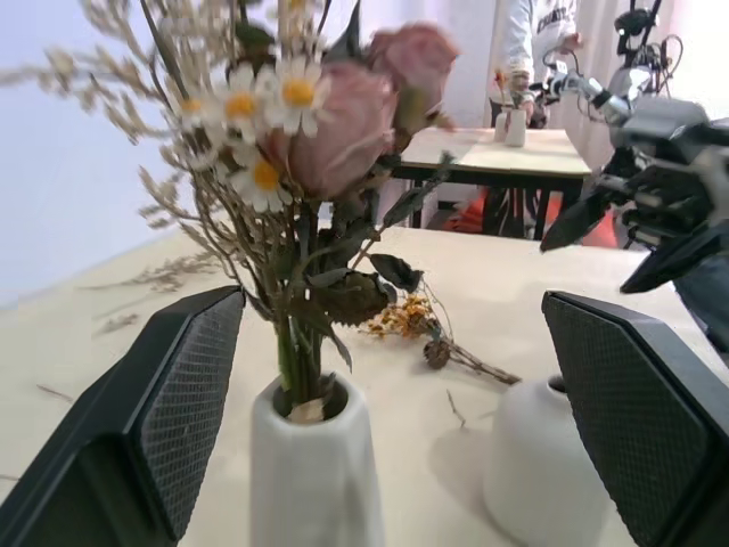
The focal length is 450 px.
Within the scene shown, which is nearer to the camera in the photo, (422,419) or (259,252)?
(259,252)

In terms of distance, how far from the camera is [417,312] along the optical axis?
471 mm

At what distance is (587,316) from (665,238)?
262 millimetres

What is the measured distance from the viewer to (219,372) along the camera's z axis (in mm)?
85

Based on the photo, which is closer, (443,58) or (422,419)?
(443,58)

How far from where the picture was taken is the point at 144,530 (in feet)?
0.207

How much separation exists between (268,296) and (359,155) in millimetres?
62

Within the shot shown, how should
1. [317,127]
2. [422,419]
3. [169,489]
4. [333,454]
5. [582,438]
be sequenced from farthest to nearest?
[422,419] → [333,454] → [317,127] → [582,438] → [169,489]

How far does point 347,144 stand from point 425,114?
0.042 metres

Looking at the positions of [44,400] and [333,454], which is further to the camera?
[44,400]

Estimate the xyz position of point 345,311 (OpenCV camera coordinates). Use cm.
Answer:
(-0.6, 1.2, 14.2)

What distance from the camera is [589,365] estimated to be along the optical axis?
3.30 inches

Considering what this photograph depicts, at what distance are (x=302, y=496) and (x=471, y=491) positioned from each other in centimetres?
16.5

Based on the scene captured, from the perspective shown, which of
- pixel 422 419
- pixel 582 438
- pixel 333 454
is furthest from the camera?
pixel 422 419

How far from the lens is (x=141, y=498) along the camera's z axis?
0.061 meters

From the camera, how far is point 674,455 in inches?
2.42

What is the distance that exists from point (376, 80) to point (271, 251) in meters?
0.065

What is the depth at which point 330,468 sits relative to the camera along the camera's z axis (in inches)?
6.70

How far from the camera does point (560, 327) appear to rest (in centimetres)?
9.8

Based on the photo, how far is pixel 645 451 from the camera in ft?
0.220

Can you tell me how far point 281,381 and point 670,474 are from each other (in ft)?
0.452

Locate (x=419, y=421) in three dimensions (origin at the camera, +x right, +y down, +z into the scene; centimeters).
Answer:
(4.4, 11.6, 35.6)

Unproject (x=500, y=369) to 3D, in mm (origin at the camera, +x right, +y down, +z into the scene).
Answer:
(126, 88, 415)
